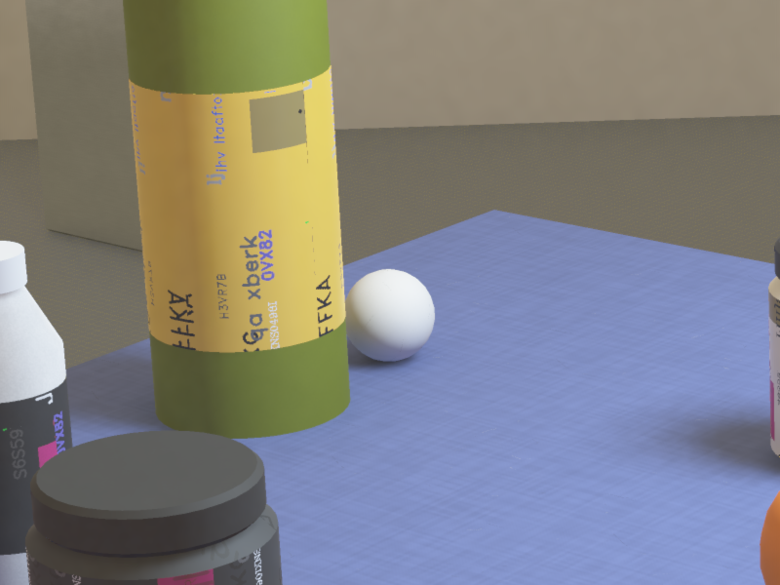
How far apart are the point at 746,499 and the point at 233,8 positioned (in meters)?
0.29

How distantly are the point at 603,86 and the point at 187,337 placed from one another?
337.0 cm

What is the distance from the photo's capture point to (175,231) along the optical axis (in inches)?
51.19

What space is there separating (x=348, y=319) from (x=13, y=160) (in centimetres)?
327.4

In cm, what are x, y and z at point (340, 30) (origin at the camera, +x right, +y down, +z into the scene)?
(-7.6, -40.3, 464.4)

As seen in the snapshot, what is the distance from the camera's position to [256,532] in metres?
0.91

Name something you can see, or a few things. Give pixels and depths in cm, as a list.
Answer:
- jar (153, 514): 88.8 cm

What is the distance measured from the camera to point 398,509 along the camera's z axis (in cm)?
123.2

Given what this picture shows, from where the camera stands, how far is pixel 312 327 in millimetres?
1317

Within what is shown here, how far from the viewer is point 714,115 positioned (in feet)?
15.23

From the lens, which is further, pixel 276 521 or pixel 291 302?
pixel 291 302

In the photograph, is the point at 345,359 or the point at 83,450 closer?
the point at 83,450

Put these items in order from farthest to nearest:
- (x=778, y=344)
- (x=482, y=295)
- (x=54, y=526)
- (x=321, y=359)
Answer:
(x=482, y=295) > (x=321, y=359) > (x=778, y=344) > (x=54, y=526)

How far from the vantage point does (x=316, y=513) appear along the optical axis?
1.23 meters

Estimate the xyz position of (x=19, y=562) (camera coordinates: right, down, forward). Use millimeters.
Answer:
(-143, 104, 1169)

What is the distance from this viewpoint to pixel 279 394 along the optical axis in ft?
4.32

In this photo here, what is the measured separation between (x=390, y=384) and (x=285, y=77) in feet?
0.56

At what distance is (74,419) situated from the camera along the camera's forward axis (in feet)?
4.45
